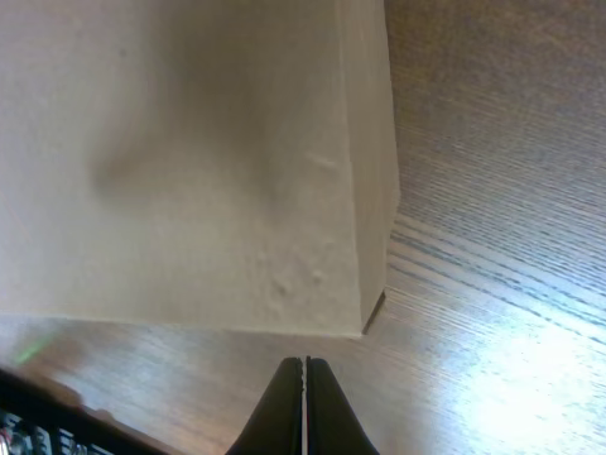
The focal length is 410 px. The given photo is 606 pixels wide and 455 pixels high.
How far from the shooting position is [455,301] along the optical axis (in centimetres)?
25.2

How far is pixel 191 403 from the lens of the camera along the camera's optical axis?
37.8 cm

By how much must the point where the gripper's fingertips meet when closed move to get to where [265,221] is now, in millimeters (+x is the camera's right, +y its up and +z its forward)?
(-12, 36, 31)

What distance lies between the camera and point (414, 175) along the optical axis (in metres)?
0.228

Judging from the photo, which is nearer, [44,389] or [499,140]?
[499,140]

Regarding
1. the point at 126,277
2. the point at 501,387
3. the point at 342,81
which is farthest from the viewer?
the point at 501,387

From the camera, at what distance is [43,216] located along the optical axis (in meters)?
0.156

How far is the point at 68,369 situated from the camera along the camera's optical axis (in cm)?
41.7

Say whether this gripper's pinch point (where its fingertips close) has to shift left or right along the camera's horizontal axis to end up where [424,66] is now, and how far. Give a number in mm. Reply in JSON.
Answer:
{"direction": "right", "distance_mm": 60}

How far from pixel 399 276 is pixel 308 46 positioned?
0.580 ft

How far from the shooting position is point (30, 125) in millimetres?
147

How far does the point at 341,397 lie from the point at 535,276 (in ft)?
0.664

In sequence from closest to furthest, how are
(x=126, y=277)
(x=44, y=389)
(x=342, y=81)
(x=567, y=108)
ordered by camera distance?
(x=342, y=81), (x=126, y=277), (x=567, y=108), (x=44, y=389)

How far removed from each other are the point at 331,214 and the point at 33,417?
490 mm

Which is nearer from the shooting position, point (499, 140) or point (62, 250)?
point (62, 250)

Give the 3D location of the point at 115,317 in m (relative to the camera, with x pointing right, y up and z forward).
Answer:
(-0.071, -0.034, 0.154)

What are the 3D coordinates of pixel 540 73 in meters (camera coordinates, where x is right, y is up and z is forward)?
(0.112, 0.072, 0.190)

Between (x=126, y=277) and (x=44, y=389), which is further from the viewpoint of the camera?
(x=44, y=389)

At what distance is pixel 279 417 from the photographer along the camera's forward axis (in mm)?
65

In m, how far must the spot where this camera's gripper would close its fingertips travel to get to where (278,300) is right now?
0.038

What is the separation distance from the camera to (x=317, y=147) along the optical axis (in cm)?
11.7

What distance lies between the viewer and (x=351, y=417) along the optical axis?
0.065m

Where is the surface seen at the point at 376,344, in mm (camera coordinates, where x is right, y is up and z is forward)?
(51, -81, 285)

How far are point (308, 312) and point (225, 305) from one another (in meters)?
0.029

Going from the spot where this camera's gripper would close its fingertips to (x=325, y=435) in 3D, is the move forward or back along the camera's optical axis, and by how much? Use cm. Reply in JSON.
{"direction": "back", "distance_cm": 3.5}

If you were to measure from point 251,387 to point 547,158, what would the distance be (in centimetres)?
27.4

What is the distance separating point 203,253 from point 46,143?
7.2cm
